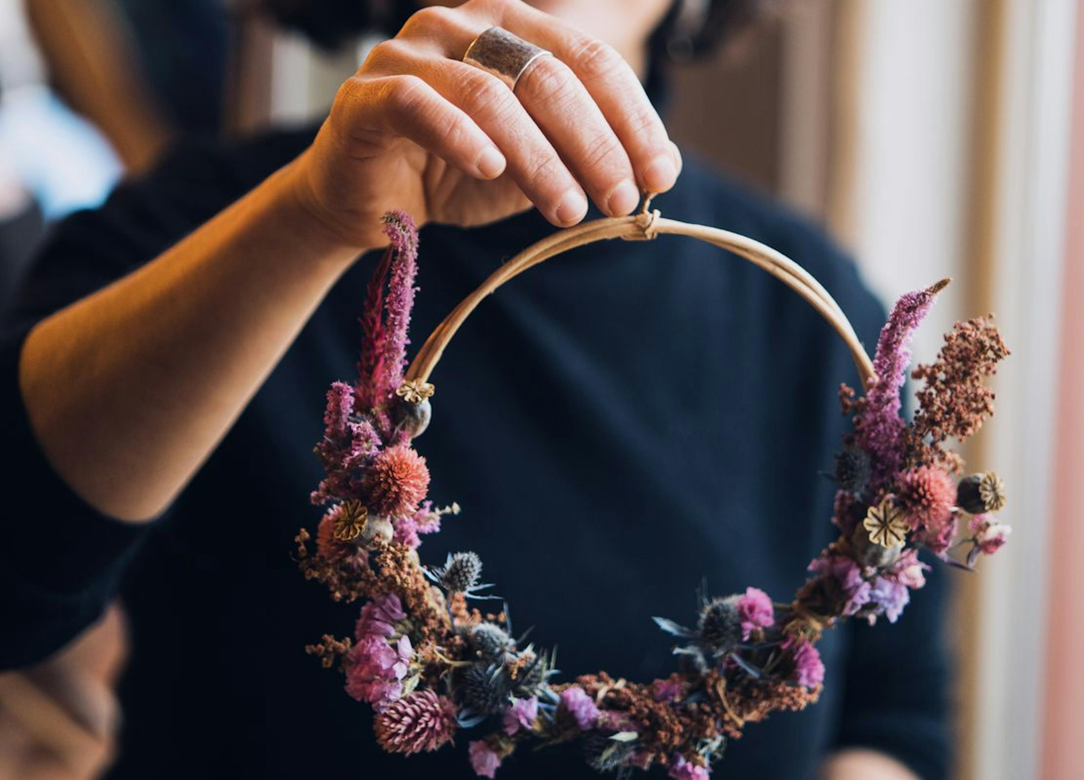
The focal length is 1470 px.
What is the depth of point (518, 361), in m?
0.99
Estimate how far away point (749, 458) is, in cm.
96.5
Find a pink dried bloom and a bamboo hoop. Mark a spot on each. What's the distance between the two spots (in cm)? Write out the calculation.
Pink dried bloom: at (889, 385), depth ~ 72.7 cm
Bamboo hoop: at (637, 233), depth ~ 72.3 cm
Difference in the image plane ~ 14.6 cm
Depth difference = 72.7 - 72.3 = 0.4 cm
Total distance = sqrt(difference in the image plane**2 + depth difference**2) = sqrt(14.6**2 + 0.4**2) = 14.6 cm
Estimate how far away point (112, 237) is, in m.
1.08
